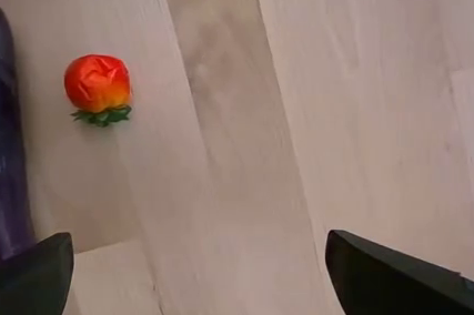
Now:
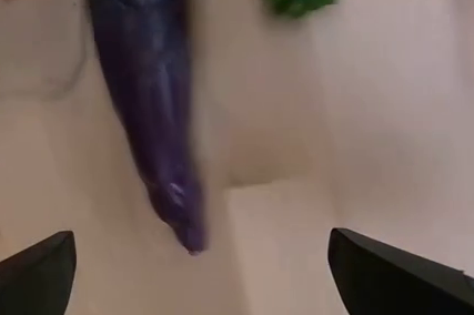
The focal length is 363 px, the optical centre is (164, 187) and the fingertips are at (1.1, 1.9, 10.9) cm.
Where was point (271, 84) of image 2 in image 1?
[92, 175]
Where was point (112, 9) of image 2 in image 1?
out of view
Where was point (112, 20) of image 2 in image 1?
out of view
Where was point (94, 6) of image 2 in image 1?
out of view
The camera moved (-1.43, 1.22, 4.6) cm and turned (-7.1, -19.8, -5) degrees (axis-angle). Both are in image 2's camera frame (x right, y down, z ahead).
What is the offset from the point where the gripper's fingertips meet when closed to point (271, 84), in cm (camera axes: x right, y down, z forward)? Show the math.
Match in image 1: (92, 175)
Lens distortion: small
With the camera's turn undone = (92, 175) rotated by (7.1, 19.8, 5) degrees = (222, 129)
Parallax in x = 222 - 271 = -49 px
Pixels from centre = 222 - 164 = 58 px
Depth = (focal length * move right - pixels from centre * move ahead) / parallax = (363 * (-1.43) - 58 * 4.6) / (-49) = (-519.09 - 266.8) / (-49) = -785.89 / (-49) = 16.0 cm
Right of the camera = (x - centre x) * depth / focal length = (271 - 164) * 16.0 / 363 = 4.7 cm
Down from the camera = (y - centre y) * depth / focal length = (84 - 187) * 16.0 / 363 = -4.5 cm
Offset = (right, down, depth) - fingertips = (4.7, -4.5, 16.0) - (1.1, 1.9, 10.9) = (3.6, -6.4, 5.1) cm
If I closed now, would that point be between the fingertips? no
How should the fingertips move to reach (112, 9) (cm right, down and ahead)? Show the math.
Match in image 1: out of view, so can't triangulate
Depth by eye ≈ 14.0 cm
Right of the camera = (x - centre x) * depth / focal length = (112 - 164) * 14.0 / 363 = -2.0 cm
Down from the camera = (y - centre y) * depth / focal length = (9 - 187) * 14.0 / 363 = -6.9 cm
Offset = (right, down, depth) - fingertips = (-2.0, -6.9, 14.0) - (1.1, 1.9, 10.9) = (-3.1, -8.8, 3.1) cm
If I closed now, would that point be between the fingertips? no
